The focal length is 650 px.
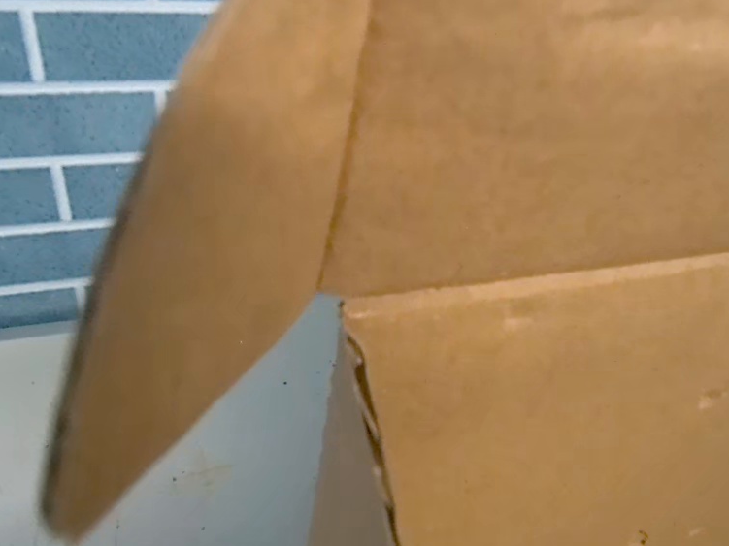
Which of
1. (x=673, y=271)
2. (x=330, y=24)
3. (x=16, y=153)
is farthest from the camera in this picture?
(x=16, y=153)

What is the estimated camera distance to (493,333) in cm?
10.8

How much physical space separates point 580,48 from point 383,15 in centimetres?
2.3

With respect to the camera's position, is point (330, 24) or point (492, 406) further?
point (492, 406)

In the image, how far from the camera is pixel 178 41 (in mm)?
363

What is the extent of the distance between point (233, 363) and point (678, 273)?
0.078m

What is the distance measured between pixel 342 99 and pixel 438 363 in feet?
0.181

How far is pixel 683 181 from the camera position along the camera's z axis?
93 millimetres

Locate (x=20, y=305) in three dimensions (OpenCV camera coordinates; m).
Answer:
(-0.223, 0.019, 0.430)

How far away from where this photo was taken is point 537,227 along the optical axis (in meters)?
0.092

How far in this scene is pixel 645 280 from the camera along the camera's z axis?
0.110 metres

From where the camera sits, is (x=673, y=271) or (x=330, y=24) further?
(x=673, y=271)

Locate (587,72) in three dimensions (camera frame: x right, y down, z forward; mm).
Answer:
(25, -21, 73)

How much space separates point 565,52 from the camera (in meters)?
0.070

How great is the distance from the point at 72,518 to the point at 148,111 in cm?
34.0

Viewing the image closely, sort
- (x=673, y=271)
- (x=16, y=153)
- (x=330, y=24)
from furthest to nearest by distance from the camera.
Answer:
(x=16, y=153) > (x=673, y=271) > (x=330, y=24)

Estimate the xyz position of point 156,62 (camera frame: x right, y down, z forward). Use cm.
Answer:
(-11.7, -11.0, 36.7)

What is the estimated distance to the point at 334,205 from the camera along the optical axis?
0.074 meters

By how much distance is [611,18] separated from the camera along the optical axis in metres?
0.069

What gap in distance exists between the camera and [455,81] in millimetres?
69

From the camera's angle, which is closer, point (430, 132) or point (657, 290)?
point (430, 132)
